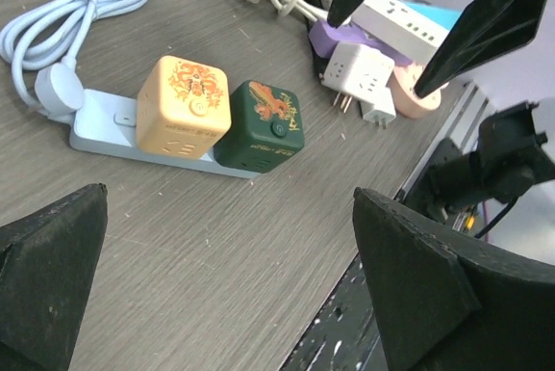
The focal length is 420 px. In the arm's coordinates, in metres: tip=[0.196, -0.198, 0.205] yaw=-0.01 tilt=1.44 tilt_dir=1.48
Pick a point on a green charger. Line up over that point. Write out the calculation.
Green charger: at (262, 140)
Going straight down, the gripper lands at: (98, 291)
Offset right in the picture ≈ 0.086 m
Offset up in the picture ≈ 0.104 m
Picture right, in the arm's axes = (cos(yaw), sin(yaw)) = (cos(-0.01), sin(-0.01)) = (1.000, -0.010)
Picture up, in the arm's axes = (-sin(yaw), cos(yaw)) = (0.010, 1.000)
Move = offset right × picture right + offset up × picture up = 0.086 × (1.000, -0.010) + 0.104 × (0.010, 1.000) = (0.087, 0.103) m
Goal = tip + move = (0.196, -0.198) + (0.087, 0.103) = (0.283, -0.095) m
Length of the move = √(0.087² + 0.103²) = 0.135 m
Already lined up (within 0.02 m)? 0.135 ≥ 0.02, so no
